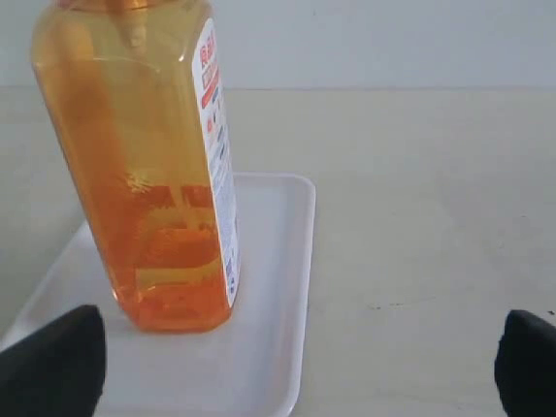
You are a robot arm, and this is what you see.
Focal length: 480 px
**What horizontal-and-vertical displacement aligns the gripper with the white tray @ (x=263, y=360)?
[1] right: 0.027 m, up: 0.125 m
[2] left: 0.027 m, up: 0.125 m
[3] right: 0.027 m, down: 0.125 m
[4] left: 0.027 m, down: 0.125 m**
[4]

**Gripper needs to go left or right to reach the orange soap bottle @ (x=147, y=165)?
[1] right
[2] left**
[2]

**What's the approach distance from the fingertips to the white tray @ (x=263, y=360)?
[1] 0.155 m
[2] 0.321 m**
[1]

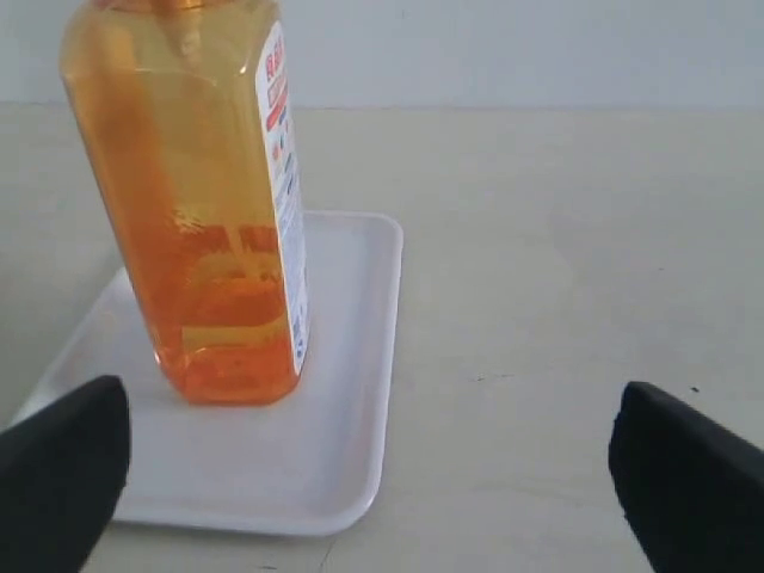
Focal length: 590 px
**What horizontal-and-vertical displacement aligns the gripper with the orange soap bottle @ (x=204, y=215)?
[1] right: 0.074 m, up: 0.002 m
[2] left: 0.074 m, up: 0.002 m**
[2]

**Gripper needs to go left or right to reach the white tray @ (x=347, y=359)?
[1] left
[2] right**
[1]

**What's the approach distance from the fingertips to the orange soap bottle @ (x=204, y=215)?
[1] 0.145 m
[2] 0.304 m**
[1]

